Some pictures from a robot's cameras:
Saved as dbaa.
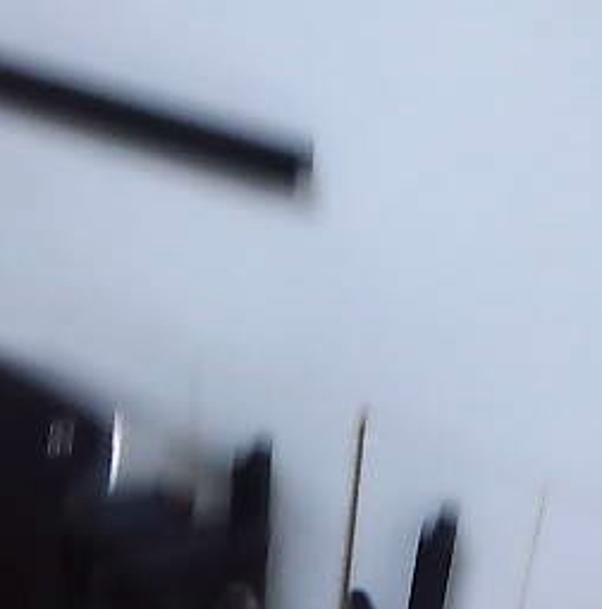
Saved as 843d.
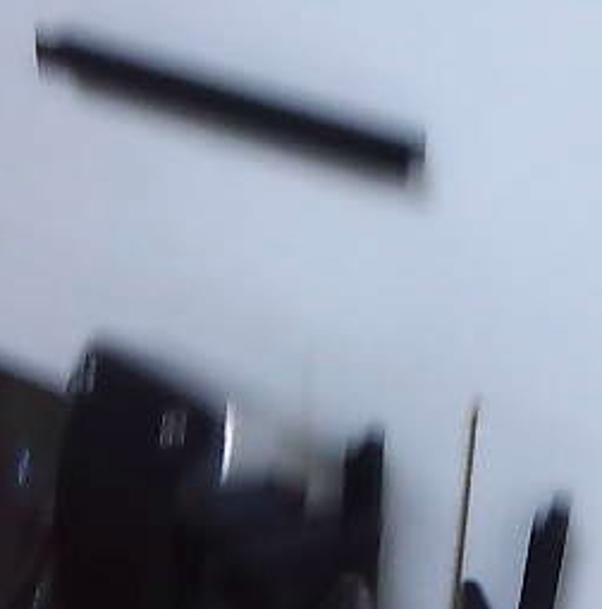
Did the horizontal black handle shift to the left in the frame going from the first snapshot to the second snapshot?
No

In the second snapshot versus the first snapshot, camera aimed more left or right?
Left

